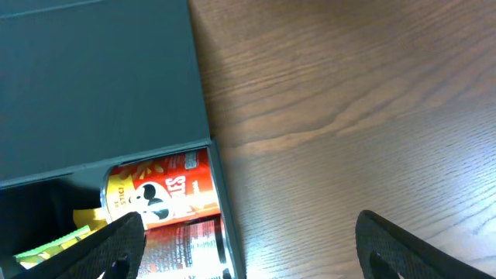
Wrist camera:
Which one is less far from the gripper tips: the metal-ended can at (x=159, y=187) or the lid?
The metal-ended can
